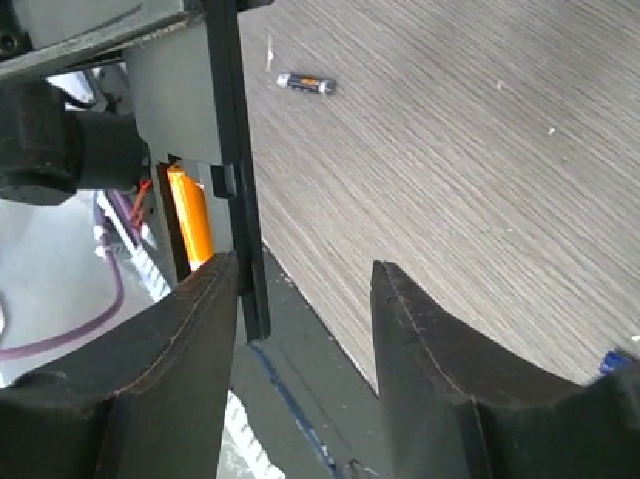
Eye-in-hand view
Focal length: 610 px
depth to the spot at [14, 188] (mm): 393
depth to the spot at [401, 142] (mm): 324
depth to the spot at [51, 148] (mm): 399
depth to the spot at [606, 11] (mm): 248
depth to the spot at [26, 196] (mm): 411
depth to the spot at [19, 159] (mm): 383
